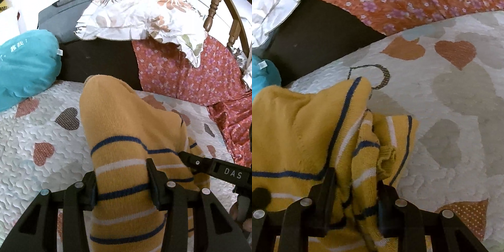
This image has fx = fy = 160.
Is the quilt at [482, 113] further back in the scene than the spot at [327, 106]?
yes
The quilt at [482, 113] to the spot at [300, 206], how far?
~0.256 m
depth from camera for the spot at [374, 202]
~0.087 m
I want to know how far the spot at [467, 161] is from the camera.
~0.190 m
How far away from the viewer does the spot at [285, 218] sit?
~0.056 m
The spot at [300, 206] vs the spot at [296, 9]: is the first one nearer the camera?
yes
